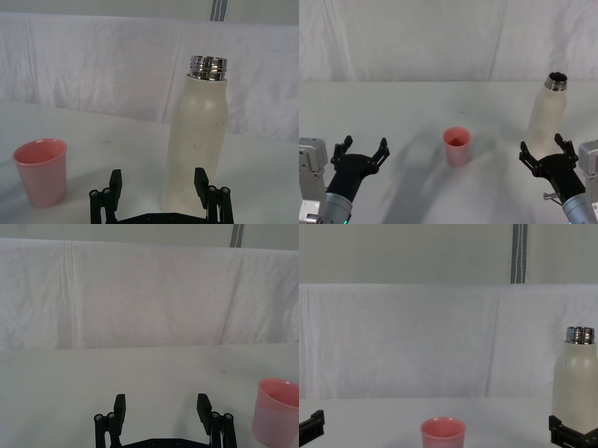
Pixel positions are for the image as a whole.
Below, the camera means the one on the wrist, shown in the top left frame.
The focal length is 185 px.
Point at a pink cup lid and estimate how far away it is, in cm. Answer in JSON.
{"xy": [41, 170], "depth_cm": 23.8}
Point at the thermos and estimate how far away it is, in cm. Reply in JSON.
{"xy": [197, 142], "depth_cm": 20.5}
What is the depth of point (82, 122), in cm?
55.1
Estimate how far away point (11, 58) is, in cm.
69.2
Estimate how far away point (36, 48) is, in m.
0.66
